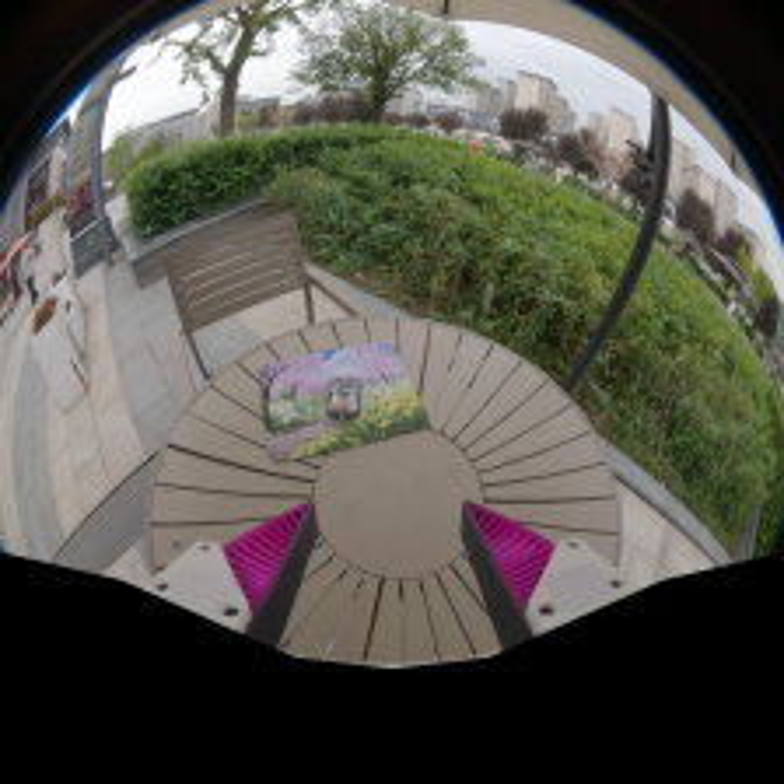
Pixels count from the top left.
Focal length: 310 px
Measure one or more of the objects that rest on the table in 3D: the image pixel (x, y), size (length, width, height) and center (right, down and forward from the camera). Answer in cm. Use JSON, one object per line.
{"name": "colorful floral puzzle", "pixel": [334, 400], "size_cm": [26.6, 21.7, 3.2], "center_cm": [-9.4, -0.5, 52.5]}

